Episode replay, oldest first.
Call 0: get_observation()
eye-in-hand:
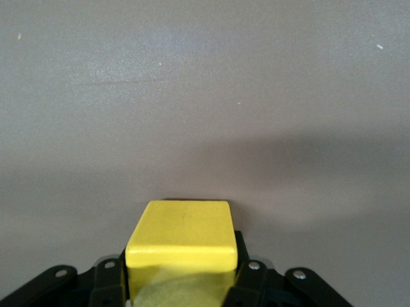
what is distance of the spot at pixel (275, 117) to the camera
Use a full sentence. The camera is separated from the spot at pixel (275, 117) by 0.149m.
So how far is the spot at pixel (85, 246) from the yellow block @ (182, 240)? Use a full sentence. The 3D distance between the spot at pixel (85, 246) and the yellow block @ (182, 240) comes to 0.105m.
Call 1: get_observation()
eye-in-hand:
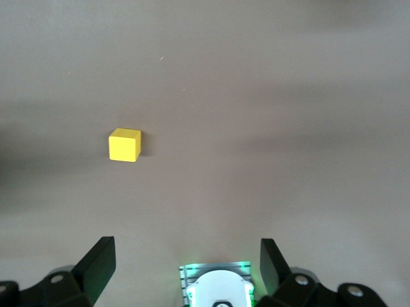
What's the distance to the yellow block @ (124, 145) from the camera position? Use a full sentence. The distance from the camera to the yellow block @ (124, 145) is 0.466m.
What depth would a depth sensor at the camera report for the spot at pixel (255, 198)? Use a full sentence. Measured from the camera, the spot at pixel (255, 198) is 0.586m away.
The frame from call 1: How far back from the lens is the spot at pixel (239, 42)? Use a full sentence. The distance from the camera to the spot at pixel (239, 42) is 0.443m.
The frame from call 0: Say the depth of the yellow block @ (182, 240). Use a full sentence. From where the picture was taken, the yellow block @ (182, 240) is about 0.115m away.
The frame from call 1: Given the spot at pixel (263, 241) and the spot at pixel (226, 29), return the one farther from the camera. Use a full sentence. Checking the spot at pixel (263, 241) against the spot at pixel (226, 29), the farther from the camera turns out to be the spot at pixel (226, 29).
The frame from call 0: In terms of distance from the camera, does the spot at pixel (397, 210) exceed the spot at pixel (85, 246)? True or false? false
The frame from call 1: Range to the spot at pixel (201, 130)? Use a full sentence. By my estimate, the spot at pixel (201, 130) is 0.511m from the camera.
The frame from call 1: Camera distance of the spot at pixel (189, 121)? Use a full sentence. In camera coordinates, the spot at pixel (189, 121) has a depth of 0.503m.
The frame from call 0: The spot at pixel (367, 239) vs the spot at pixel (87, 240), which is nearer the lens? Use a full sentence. For the spot at pixel (367, 239) versus the spot at pixel (87, 240), closer to the camera is the spot at pixel (367, 239).
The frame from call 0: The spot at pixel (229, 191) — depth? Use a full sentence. The range from the camera to the spot at pixel (229, 191) is 0.160m.
